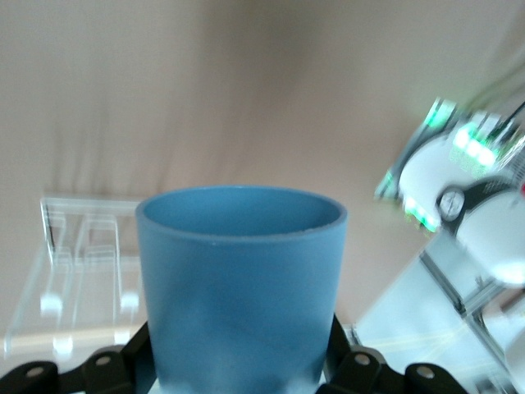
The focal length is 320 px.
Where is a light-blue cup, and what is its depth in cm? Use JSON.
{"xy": [243, 271], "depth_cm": 8.9}
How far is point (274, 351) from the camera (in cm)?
10.1
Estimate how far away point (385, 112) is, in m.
0.48
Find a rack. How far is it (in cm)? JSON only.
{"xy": [83, 271], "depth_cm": 53.1}
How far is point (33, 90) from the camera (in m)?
0.34
